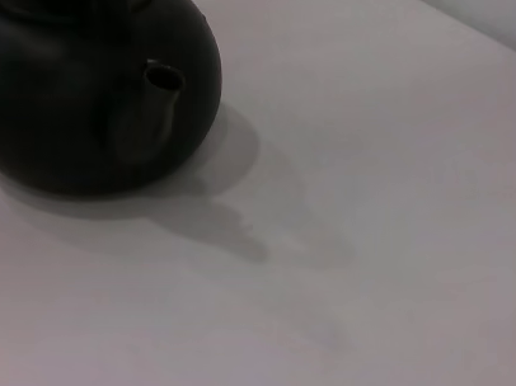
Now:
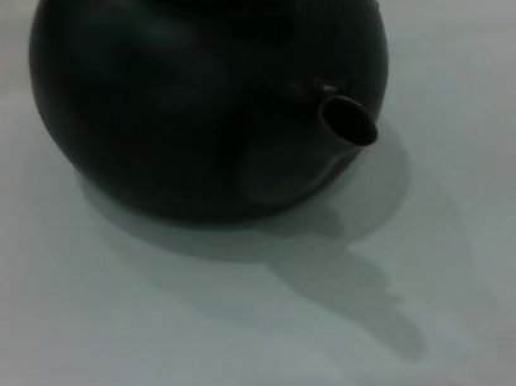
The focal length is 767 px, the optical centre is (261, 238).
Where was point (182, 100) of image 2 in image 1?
[59, 94]
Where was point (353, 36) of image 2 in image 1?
[184, 38]
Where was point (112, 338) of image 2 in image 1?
[31, 279]
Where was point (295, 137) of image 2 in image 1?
[138, 101]
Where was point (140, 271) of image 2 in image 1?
[50, 234]
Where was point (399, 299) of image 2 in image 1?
[250, 227]
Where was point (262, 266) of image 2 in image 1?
[145, 220]
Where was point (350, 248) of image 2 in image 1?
[213, 200]
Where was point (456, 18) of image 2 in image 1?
[296, 36]
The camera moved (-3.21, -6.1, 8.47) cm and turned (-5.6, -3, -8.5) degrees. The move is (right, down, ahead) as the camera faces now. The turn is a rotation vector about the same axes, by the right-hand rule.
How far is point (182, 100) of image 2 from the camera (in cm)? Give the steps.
In image 1: (59, 94)
Lens distortion: small
With the camera's turn undone = (59, 94) rotated by (5.6, 3, 8.5) degrees = (126, -9)
Shift in y = -9 - 100 = -109 px
Pixels from centre = -9 - 238 = -247 px
Depth = (focal length * move down - pixels from centre * move ahead) / shift = (767 * (-6.1) - (-247) * 8.47) / (-109) = (-4678.7 - (-2092.09)) / (-109) = -2586.61 / (-109) = 23.7 cm
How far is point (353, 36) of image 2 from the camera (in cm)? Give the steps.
In image 1: (184, 38)
Lens distortion: small
With the camera's turn undone = (184, 38) rotated by (5.6, 3, 8.5) degrees = (259, -50)
Shift in x = 259 - 353 = -94 px
Pixels from centre = 259 - 261 = -2 px
Depth = (focal length * move right - pixels from centre * move ahead) / shift = (767 * (-3.21) - (-2) * 8.47) / (-94) = (-2462.07 - (-16.94)) / (-94) = -2445.13 / (-94) = 26.0 cm
